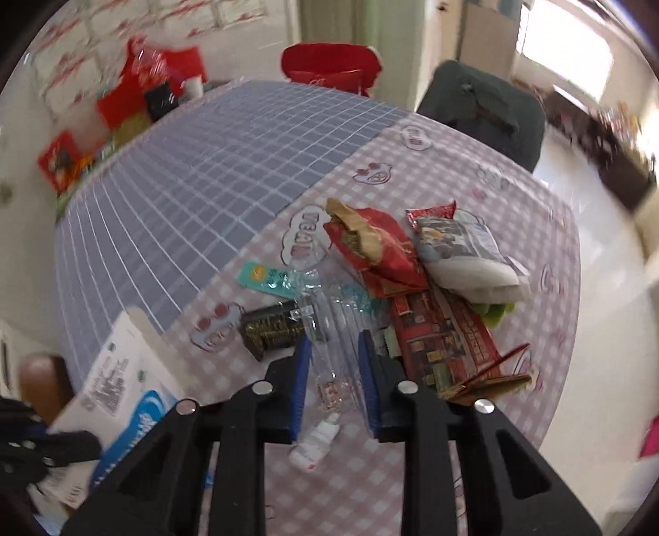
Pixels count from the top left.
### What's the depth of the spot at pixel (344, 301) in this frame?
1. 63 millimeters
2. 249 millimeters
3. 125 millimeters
2

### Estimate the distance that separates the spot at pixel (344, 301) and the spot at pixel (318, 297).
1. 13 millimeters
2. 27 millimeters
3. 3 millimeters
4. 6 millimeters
2

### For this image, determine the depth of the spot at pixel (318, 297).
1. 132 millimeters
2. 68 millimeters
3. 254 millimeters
3

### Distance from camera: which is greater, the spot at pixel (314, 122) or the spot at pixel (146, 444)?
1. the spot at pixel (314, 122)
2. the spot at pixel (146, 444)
1

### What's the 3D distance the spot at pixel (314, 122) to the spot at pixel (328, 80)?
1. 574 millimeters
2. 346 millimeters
1

